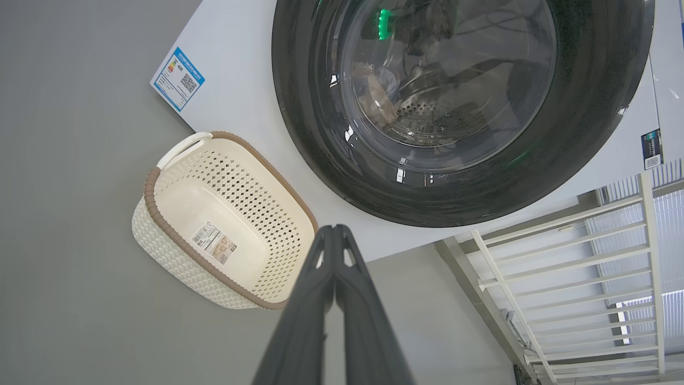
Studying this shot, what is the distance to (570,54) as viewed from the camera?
28.7 centimetres

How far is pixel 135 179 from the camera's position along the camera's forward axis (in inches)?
16.48

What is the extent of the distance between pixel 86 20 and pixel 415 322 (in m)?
1.211

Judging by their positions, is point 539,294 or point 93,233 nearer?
point 93,233

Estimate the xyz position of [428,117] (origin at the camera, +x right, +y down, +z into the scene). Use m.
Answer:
(0.145, -0.112, 0.420)

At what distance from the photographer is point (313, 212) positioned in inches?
22.15

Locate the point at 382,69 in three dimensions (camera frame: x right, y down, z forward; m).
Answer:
(0.066, -0.181, 0.398)

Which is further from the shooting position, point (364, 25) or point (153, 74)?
point (153, 74)

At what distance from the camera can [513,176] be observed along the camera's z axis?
0.371m

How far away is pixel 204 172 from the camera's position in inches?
19.30

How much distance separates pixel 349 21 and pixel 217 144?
282 mm

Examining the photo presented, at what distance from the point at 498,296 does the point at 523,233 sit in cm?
47.8

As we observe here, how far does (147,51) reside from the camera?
1.727ft

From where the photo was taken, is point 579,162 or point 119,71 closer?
point 579,162

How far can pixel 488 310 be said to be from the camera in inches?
57.42

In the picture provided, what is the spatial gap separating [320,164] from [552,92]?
1.099 feet

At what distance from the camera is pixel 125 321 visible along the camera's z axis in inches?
13.25

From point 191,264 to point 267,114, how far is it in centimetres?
26.5

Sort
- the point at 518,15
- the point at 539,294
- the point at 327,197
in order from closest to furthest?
1. the point at 518,15
2. the point at 327,197
3. the point at 539,294

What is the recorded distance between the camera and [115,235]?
368mm

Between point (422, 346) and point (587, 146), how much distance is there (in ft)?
2.870

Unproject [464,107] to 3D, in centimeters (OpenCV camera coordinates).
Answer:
(19.0, -12.0, 39.3)

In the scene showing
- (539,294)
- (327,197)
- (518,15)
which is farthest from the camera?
(539,294)
